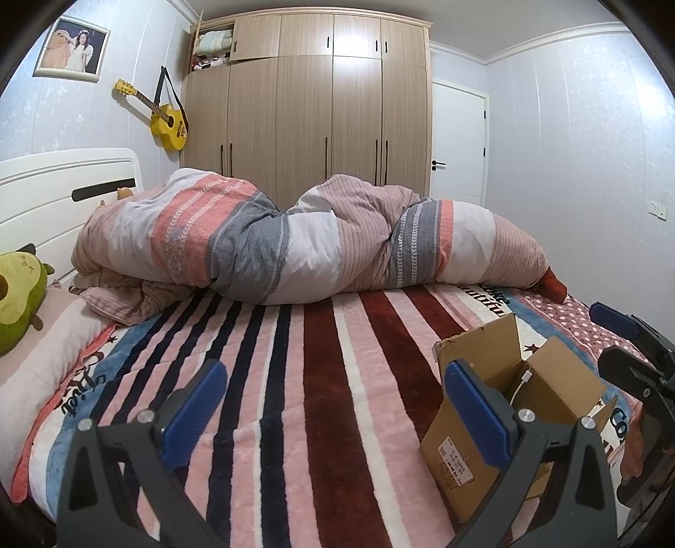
Estimate the distance between the camera and pixel 408,166. Tell me briefly.
About 6.5 feet.
Please estimate how far pixel 490,98 lies from the rolled striped duvet located at 295,236. Tell me briefly.
Looks like 10.5 feet.
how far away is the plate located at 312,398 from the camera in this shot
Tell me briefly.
This photo doesn't show any plate.
If I'm looking through this camera, how far away is pixel 304,192? Tell me briefly.
It's about 6.6 feet away.
At which pixel can you see a wardrobe, and how far away, in feet?
308,106, 5.5 feet
